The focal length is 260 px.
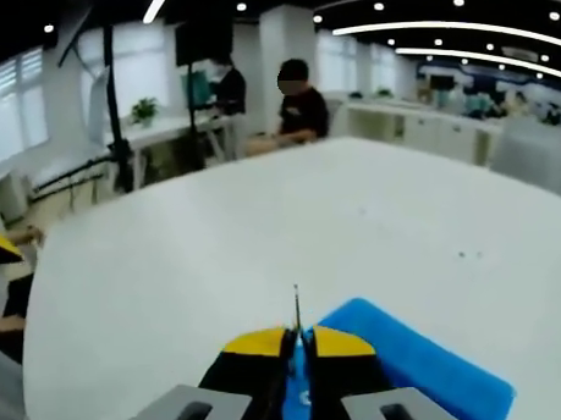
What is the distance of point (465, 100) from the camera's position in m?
3.458

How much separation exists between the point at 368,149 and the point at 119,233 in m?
0.817

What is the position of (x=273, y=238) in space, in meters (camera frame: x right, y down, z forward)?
(-0.012, 0.045, 0.407)

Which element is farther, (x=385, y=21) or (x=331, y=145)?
(x=385, y=21)

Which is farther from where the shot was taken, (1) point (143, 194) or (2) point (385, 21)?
(2) point (385, 21)

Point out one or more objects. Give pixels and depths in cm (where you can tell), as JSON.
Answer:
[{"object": "tweezers", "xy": [296, 311]}, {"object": "container", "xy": [423, 371], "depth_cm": 15.7}]

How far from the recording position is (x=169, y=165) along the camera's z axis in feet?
8.668

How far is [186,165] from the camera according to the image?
8.821 ft

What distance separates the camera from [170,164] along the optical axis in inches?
104.07

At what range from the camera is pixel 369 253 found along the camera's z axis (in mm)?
354

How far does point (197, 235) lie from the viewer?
0.428 meters

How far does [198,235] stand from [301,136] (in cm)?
154.8

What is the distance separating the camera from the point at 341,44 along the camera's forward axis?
14.407ft

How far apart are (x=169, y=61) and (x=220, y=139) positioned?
245.6 centimetres

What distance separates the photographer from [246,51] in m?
3.908

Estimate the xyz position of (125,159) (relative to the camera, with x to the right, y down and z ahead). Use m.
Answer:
(-0.531, -0.165, 0.756)

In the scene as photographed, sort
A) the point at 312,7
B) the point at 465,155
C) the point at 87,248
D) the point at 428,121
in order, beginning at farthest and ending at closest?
the point at 312,7 > the point at 428,121 > the point at 465,155 > the point at 87,248

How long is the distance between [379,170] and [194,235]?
505 mm
